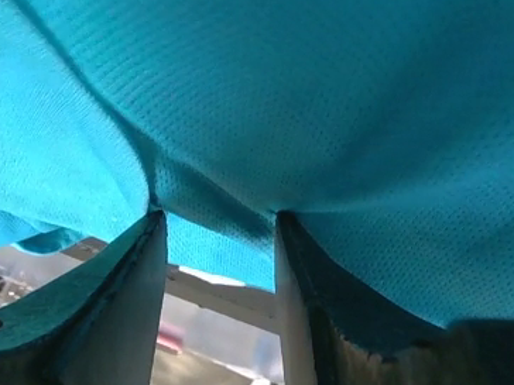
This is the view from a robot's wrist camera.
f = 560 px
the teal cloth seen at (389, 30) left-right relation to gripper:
right
